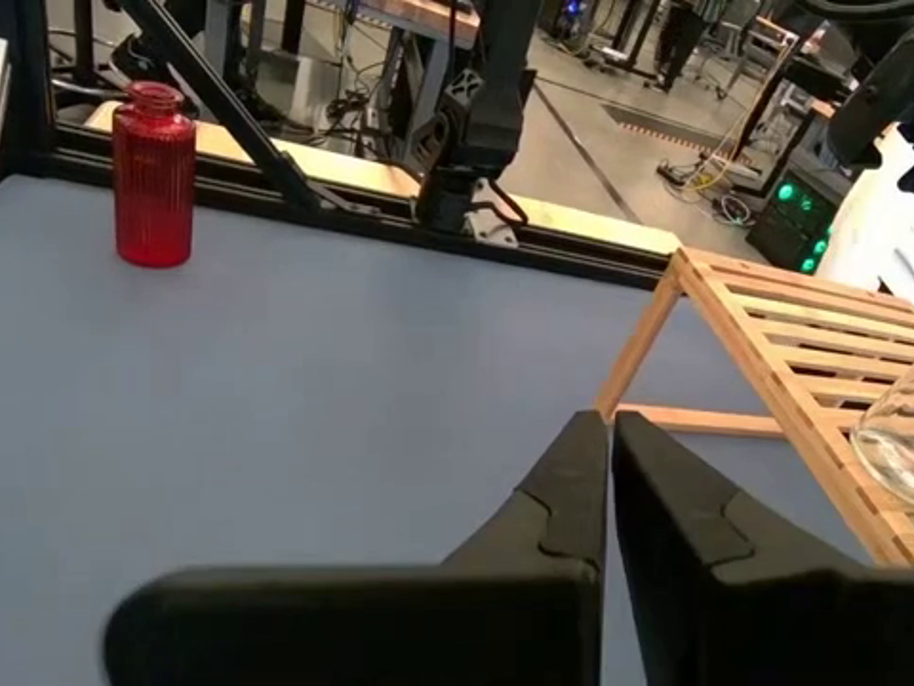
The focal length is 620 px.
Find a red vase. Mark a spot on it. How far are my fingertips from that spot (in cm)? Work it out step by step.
Where the fingertips would meet: pixel (605, 443), depth ≈ 10.9 cm
Red vase: pixel (151, 132), depth ≈ 43.2 cm
Forward = object depth − fingertip depth = 43.2 − 10.9 = 32.3 cm
Right of the fingertips ≈ -28.5 cm
Down from the fingertips ≈ -16.1 cm
Straight-line distance = √(forward² + right² + down²) = √(32.3² + (-28.5)² + (-16.1)²) = 46.0 cm
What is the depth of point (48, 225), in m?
0.474
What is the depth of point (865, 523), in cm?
28.8
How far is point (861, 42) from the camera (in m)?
0.311
